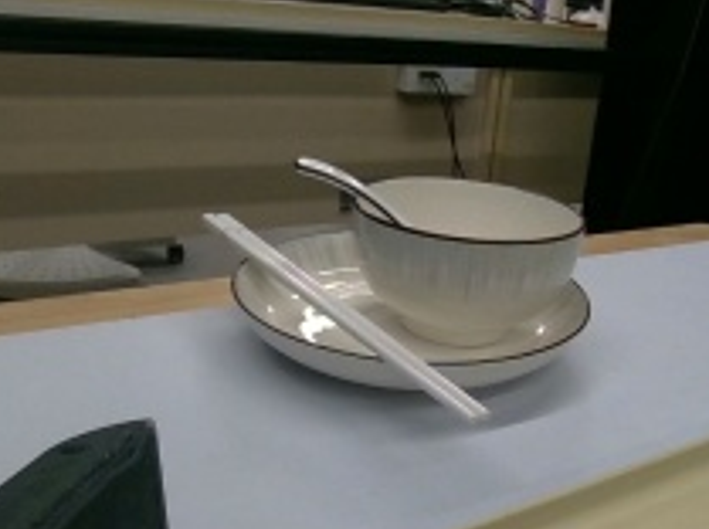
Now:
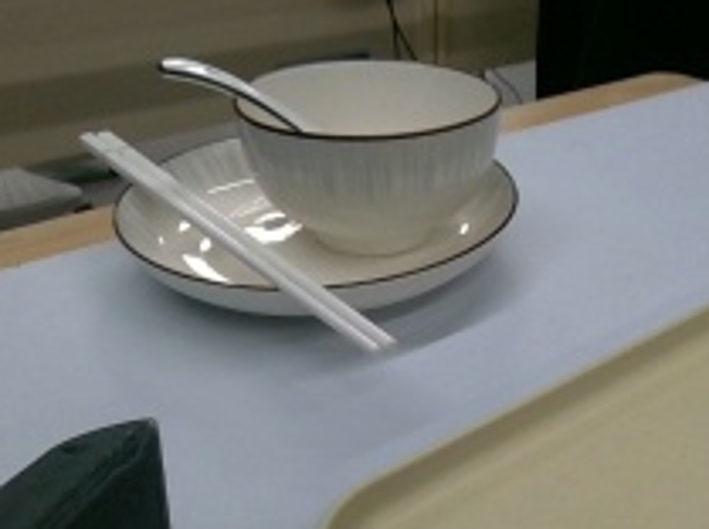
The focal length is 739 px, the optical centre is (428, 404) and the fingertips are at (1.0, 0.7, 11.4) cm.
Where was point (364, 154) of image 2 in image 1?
[468, 254]
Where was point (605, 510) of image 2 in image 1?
out of view
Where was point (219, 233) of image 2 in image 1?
[328, 307]
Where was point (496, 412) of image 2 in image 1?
[573, 486]
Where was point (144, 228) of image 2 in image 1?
[258, 297]
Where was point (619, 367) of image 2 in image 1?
[681, 463]
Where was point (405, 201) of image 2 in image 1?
[495, 300]
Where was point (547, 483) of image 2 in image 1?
out of view
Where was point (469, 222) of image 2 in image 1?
[544, 326]
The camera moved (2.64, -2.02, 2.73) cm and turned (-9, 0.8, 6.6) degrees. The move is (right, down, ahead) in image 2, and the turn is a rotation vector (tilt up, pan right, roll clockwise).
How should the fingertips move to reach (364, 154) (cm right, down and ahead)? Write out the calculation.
In image 1: (468, 254)
Lens distortion: small
Corrected for the turn = (468, 254) rotated by (9, -0.8, -6.6) degrees = (434, 125)
Shift in x = 434 - 364 = 70 px
Pixels from centre = 434 - 428 = 6 px
Depth = (focal length * move right - pixels from centre * move ahead) / shift = (739 * 2.64 - 6 * 2.73) / 70 = (1950.96 - 16.38) / 70 = 1934.58 / 70 = 27.6 cm
Right of the camera = (x - centre x) * depth / focal length = (364 - 428) * 27.6 / 739 = -2.4 cm
Down from the camera = (y - centre y) * depth / focal length = (154 - 404) * 27.6 / 739 = -9.3 cm
Offset = (right, down, depth) - fingertips = (-2.4, -9.3, 27.6) - (1.0, 0.7, 11.4) = (-3.4, -10.0, 16.2) cm
Between the fingers? no
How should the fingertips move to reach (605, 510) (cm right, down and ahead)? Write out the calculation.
In image 1: out of view, so can't triangulate
Depth by eye: about 21.9 cm
Right of the camera = (x - centre x) * depth / focal length = (605 - 428) * 21.9 / 739 = 5.2 cm
Down from the camera = (y - centre y) * depth / focal length = (510 - 404) * 21.9 / 739 = 3.1 cm
Offset = (right, down, depth) - fingertips = (5.2, 3.1, 21.9) - (1.0, 0.7, 11.4) = (4.2, 2.4, 10.5) cm
Between the fingers? no
